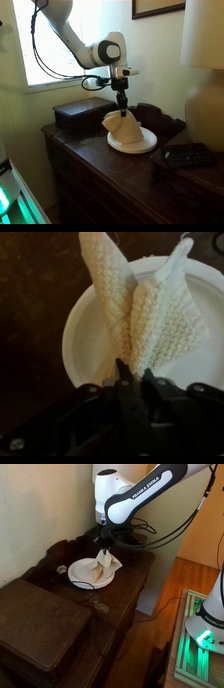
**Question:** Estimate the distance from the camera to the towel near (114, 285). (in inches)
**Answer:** 6.0 inches

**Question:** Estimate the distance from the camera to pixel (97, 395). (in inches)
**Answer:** 4.5 inches

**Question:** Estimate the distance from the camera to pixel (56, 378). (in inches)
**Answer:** 15.3 inches

